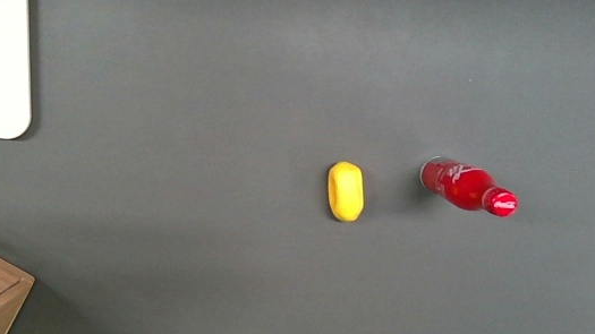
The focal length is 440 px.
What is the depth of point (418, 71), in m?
0.584
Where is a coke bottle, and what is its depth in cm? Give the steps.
Pixel: (466, 187)
Edge pixels: (463, 208), (476, 167)
Size in pixels = √((476 - 463)² + (208 - 167)²) = 43 px
Actual size ≈ 5.1 cm
Distance = focal length × actual size / size in pixels = 440 × 5.1 / 43 = 52.2 cm
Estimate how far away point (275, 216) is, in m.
0.625
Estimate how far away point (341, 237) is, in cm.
63.2
